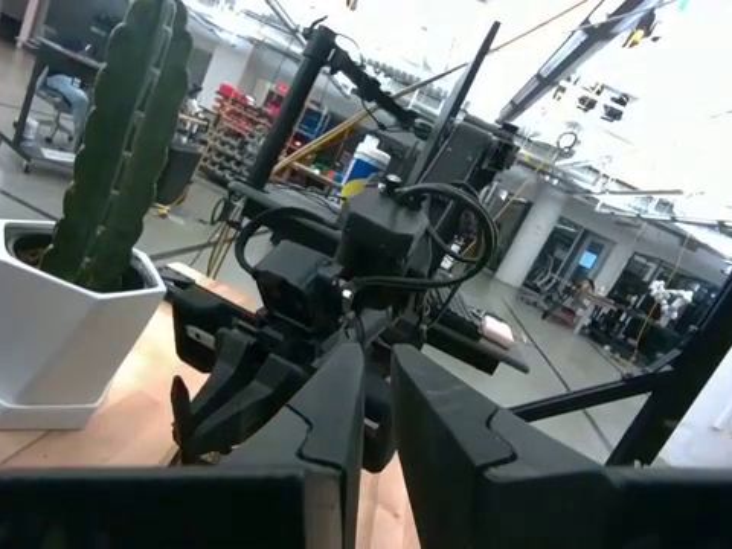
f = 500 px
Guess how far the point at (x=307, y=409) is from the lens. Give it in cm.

7.3cm

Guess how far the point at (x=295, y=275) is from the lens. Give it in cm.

32.1cm

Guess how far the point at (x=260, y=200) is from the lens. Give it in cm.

116.5cm

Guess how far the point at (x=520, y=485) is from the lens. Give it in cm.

5.0cm

